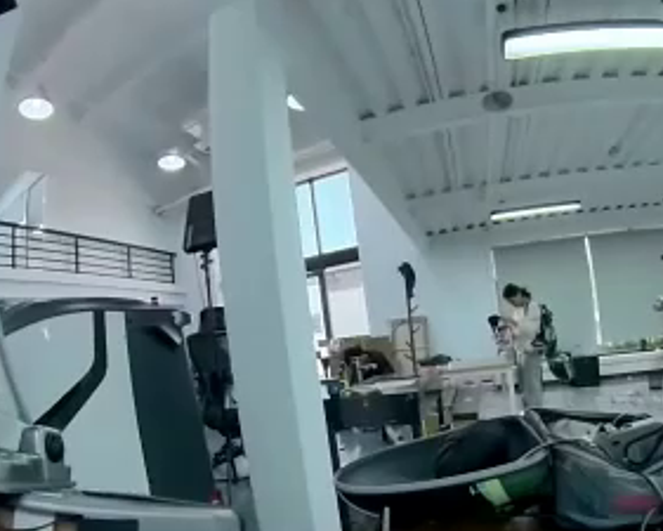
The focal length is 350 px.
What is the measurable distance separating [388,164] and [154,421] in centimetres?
334.3

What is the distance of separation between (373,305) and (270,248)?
3930mm

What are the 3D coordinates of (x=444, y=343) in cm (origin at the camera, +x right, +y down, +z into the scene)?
(163.6, 107.5, 488.9)

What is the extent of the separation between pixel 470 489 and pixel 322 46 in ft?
7.945

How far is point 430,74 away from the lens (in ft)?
8.100

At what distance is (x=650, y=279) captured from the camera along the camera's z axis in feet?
12.250

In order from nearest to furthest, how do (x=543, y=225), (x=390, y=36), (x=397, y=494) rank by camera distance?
(x=397, y=494) < (x=390, y=36) < (x=543, y=225)

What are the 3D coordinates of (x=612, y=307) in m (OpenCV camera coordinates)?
(3.645, 0.356, 3.908)

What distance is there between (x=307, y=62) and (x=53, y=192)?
13.457ft

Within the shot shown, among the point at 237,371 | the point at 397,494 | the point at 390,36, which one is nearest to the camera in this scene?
the point at 397,494

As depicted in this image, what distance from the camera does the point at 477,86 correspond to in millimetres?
2556

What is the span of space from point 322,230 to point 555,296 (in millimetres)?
3461

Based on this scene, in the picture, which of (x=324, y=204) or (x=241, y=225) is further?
(x=324, y=204)

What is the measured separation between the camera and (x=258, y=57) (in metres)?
1.374

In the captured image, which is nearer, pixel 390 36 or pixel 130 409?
pixel 130 409

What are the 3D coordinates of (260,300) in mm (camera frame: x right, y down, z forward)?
(-232, 111, 1162)

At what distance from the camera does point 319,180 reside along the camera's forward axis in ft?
18.616

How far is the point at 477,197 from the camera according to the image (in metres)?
4.370

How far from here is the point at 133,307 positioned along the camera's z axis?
1.118 metres

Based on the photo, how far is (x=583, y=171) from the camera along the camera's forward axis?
368.2 centimetres

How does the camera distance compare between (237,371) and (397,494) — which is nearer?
(397,494)

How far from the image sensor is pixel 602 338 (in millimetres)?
3911

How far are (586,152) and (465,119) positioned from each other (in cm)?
174.3
